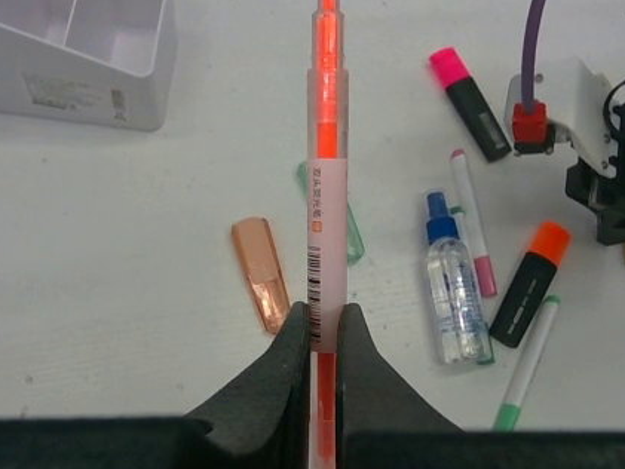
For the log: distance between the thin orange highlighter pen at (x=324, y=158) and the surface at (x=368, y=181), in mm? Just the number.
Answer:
323
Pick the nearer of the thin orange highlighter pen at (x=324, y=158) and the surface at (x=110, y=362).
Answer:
thin orange highlighter pen at (x=324, y=158)
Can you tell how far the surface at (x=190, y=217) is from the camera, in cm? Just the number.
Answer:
42.5
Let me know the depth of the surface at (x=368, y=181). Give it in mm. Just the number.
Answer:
452
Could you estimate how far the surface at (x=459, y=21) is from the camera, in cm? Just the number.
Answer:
52.1
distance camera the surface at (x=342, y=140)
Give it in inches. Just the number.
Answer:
5.3
